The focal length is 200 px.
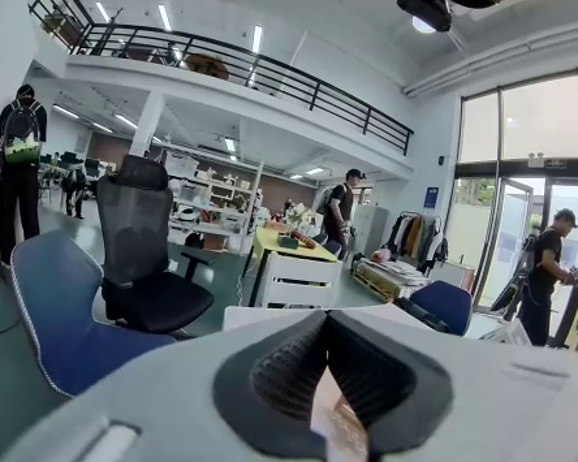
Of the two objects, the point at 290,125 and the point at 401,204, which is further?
the point at 401,204

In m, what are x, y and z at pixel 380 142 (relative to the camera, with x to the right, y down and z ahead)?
(2.065, -2.055, 3.898)

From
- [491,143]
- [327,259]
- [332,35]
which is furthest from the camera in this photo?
[332,35]

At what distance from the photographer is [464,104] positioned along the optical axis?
2.715 m

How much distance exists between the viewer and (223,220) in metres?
3.338

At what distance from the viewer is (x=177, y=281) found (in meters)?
1.218

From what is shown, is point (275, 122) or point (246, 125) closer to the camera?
point (275, 122)

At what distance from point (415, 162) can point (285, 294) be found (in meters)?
4.498

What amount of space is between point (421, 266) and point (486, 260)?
3.765ft

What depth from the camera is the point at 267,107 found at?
9.730ft

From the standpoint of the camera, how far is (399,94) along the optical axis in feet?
12.450

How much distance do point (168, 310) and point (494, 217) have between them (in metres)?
4.161

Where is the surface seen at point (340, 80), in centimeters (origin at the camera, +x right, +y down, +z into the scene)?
(101.6, -335.4, 351.4)

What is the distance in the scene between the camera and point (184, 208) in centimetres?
348.9

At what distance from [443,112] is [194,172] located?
207.56 inches

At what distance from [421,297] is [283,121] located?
3.243m

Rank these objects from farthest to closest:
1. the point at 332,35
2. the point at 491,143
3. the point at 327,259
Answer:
the point at 332,35 → the point at 491,143 → the point at 327,259

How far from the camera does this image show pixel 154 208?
1.146 m

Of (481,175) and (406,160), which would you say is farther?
(406,160)

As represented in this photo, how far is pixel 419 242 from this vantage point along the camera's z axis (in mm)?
3012

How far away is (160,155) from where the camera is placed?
3.156m

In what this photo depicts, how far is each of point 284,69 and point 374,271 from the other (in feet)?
14.007

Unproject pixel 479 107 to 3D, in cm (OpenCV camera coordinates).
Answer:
(381.9, -255.7, 237.3)
